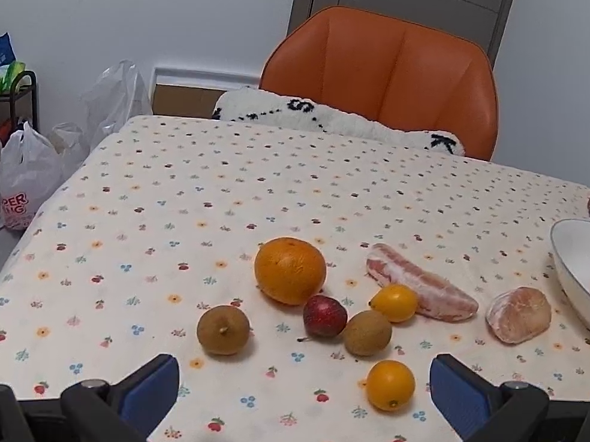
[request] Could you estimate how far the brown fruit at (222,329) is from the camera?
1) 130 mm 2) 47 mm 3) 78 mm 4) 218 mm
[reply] 4
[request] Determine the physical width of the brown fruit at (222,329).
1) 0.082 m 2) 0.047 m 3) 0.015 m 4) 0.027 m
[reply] 4
